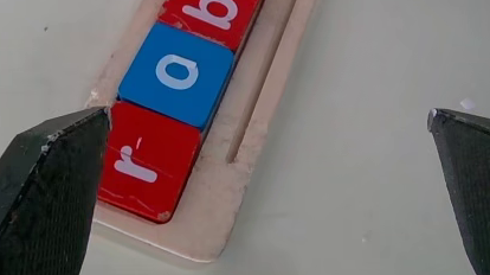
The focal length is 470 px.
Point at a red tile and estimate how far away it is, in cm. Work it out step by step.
Location: (153, 148)
Endpoints: (124, 209), (160, 115)
Apparent size = √((160 − 124)² + (209 − 115)²) = 101 px
Physical size ≈ 3.1 cm
Depth = focal length × physical size / apparent size = 470 × 3.1 / 101 = 14.4 cm
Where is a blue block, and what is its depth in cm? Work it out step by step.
Location: (179, 71)
Endpoints: (135, 58), (222, 92)
Apparent size = √((222 − 135)² + (92 − 58)²) = 93 px
Physical size ≈ 3.2 cm
Depth = focal length × physical size / apparent size = 470 × 3.2 / 93 = 16.2 cm
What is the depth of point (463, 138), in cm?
8.9
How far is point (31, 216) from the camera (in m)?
0.066
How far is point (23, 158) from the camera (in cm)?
7.1
